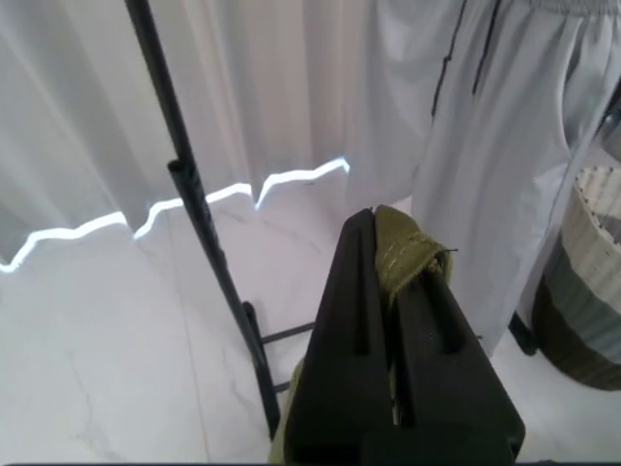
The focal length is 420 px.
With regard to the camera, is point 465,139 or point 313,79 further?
point 313,79

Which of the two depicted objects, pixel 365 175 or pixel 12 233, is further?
pixel 12 233

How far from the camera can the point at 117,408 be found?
1.08 m

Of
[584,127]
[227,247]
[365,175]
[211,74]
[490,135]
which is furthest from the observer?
[227,247]

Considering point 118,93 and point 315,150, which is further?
point 315,150

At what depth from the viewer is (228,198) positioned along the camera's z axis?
1510mm

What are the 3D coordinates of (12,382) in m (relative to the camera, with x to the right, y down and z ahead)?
(-0.769, 0.387, 1.139)

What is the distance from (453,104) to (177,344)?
96.0 centimetres

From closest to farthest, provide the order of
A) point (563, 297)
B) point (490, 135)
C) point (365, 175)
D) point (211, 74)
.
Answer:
1. point (490, 135)
2. point (365, 175)
3. point (563, 297)
4. point (211, 74)

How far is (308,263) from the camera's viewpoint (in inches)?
52.67

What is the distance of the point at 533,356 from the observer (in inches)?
44.31

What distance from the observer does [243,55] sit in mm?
1153

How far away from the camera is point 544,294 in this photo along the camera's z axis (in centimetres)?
108.1

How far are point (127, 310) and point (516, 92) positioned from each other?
115.9cm

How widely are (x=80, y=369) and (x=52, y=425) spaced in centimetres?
13.9

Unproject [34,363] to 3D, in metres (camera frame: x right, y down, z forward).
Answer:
(-0.732, 0.347, 1.168)

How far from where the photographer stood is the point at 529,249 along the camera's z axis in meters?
0.57

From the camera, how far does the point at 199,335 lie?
1.20 m

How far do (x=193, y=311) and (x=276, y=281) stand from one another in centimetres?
25.3

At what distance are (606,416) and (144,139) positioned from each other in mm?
1469

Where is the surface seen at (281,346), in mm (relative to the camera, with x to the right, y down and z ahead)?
(-78, 313, 1174)

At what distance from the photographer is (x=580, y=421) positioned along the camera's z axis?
102.3cm

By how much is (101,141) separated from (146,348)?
581 millimetres
